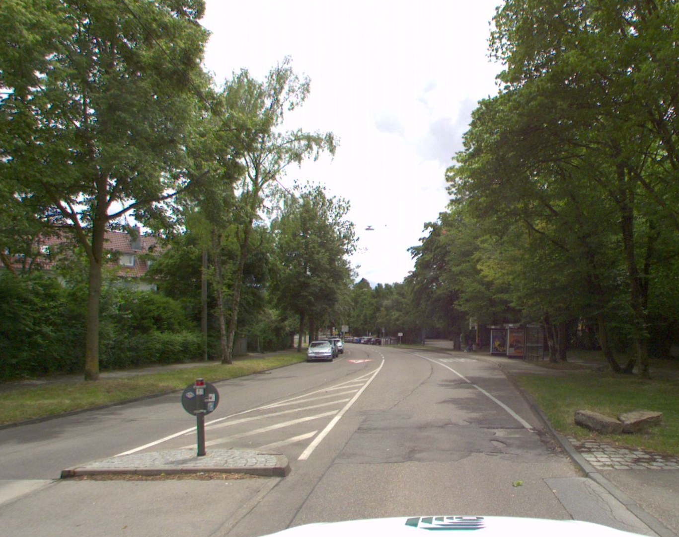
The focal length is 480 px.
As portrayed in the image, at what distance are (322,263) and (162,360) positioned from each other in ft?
55.4

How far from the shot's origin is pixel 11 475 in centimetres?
599

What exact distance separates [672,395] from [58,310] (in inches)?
765

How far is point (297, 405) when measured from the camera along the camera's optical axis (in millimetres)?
11381

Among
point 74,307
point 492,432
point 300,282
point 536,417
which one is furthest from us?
point 300,282

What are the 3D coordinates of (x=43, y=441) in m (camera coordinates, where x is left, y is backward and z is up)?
(4.37, -8.11, -2.64)

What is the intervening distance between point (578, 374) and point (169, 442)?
1688 centimetres

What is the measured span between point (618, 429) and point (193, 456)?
5.81 meters

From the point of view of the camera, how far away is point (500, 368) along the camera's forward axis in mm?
21575

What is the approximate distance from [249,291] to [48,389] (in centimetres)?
1991

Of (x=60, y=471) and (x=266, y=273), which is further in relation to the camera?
(x=266, y=273)

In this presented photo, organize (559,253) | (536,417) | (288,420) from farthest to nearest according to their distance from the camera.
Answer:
(559,253) > (288,420) > (536,417)

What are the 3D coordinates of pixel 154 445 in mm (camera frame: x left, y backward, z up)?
(2576, -7353, -2538)

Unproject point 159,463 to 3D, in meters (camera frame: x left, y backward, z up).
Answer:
(2.01, -5.84, -2.23)

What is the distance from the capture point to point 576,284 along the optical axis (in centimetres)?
1718

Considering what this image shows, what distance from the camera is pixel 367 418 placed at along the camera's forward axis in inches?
352

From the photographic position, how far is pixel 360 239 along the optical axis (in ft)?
158

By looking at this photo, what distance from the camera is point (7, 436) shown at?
28.7 ft

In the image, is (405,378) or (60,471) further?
(405,378)

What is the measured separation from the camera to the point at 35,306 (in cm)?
1735

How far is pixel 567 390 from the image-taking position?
11.4 m

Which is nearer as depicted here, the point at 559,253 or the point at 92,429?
the point at 92,429

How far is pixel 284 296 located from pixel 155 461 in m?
35.5
